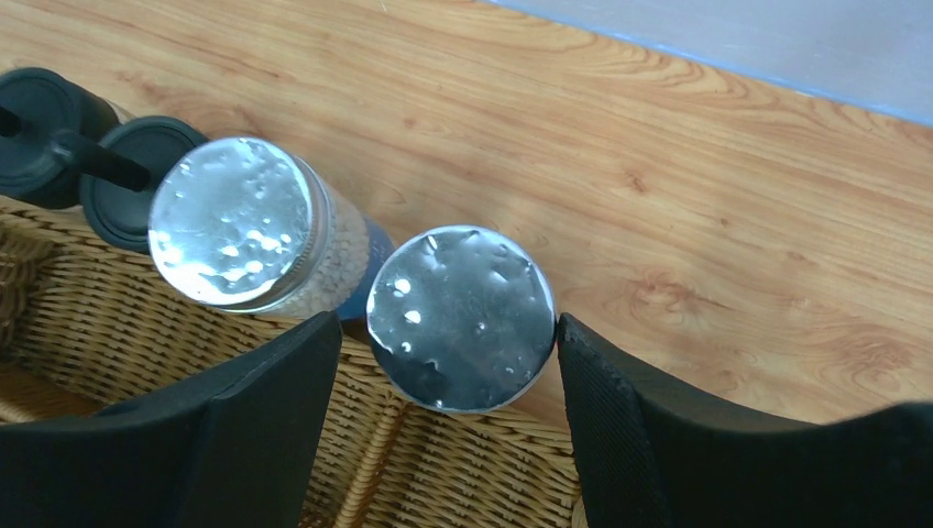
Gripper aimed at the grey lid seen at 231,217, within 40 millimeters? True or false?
false
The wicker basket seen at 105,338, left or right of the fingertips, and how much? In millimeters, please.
left by 223 millimeters
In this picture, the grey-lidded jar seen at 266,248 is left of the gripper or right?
left
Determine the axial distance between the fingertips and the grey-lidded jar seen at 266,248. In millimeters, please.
17 millimeters
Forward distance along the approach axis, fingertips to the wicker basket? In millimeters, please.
74 millimeters
